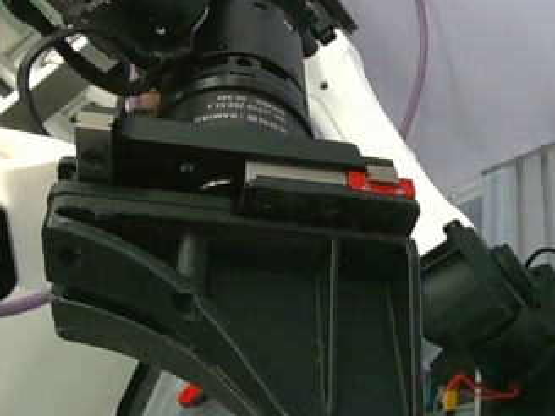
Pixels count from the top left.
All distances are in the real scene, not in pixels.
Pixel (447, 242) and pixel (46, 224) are 33 centimeters apart.
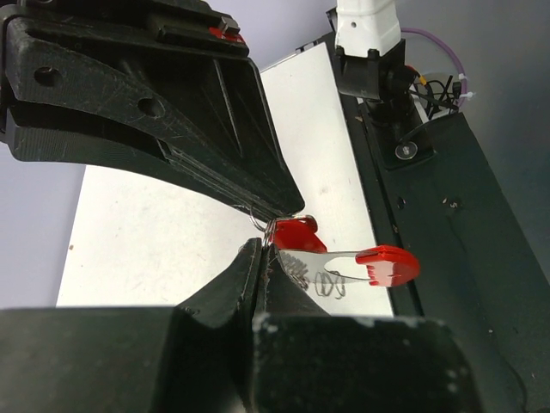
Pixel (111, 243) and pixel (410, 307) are 62 centimeters apart.
